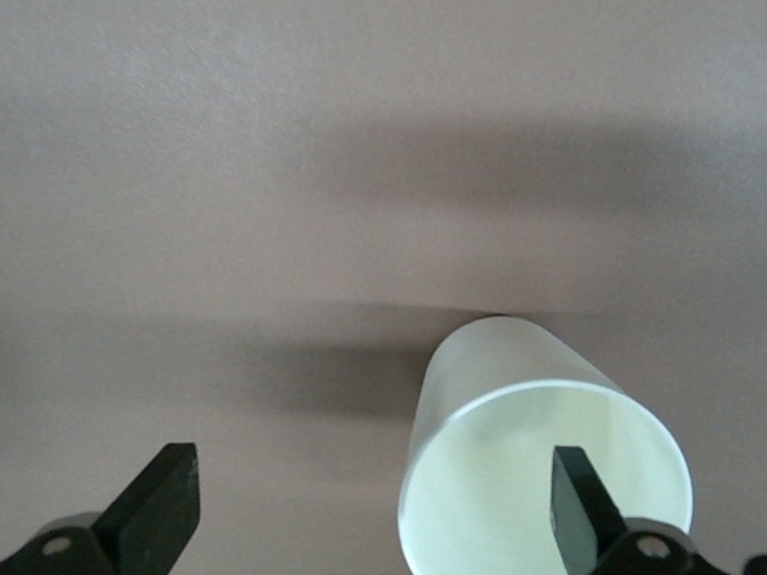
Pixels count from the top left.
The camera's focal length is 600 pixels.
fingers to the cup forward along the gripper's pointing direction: 1.9 centimeters
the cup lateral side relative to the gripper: Right
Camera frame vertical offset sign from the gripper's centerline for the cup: Down
